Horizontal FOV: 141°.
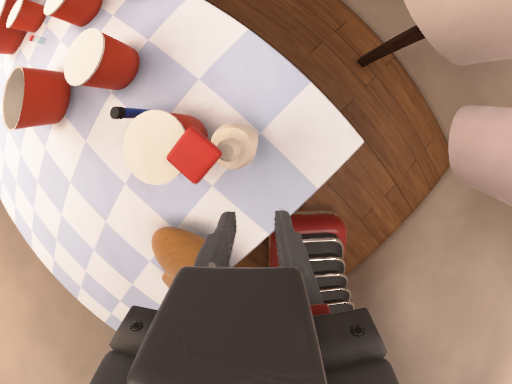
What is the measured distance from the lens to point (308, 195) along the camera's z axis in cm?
47.6

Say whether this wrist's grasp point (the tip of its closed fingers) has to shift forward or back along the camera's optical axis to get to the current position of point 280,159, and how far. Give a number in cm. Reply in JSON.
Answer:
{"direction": "forward", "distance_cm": 28.5}

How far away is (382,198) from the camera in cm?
123.8

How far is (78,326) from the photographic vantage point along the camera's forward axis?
103.5 centimetres

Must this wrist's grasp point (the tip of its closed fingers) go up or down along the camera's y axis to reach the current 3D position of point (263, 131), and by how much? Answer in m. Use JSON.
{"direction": "up", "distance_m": 0.153}

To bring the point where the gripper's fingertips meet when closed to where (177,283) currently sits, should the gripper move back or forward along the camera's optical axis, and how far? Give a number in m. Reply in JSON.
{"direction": "back", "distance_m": 0.125}

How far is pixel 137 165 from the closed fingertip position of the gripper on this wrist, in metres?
0.256

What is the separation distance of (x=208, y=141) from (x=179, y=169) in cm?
4.5

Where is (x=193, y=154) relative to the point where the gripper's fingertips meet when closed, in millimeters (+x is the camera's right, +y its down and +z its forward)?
(-66, -63, 44)

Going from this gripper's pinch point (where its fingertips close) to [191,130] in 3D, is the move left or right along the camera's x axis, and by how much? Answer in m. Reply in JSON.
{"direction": "left", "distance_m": 0.067}

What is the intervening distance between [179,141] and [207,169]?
4.3cm

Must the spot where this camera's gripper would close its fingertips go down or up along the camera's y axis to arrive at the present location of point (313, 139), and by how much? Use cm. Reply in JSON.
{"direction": "up", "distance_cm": 13.8}

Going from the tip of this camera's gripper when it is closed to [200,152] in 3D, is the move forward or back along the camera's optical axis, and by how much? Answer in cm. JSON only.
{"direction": "forward", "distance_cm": 4.4}

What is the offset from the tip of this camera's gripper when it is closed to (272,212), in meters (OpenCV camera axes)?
(0.040, 0.026, 0.324)

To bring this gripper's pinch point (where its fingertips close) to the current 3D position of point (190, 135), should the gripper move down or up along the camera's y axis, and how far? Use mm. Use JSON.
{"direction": "up", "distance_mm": 82}

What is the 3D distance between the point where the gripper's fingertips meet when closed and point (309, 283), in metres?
0.090

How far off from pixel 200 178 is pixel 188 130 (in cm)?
5.4

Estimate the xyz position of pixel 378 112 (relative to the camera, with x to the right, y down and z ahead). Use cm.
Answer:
(75.6, -49.0, 106.8)

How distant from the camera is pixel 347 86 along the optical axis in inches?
40.62

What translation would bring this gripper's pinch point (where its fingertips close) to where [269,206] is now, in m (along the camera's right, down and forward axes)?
(0.032, 0.011, 0.319)
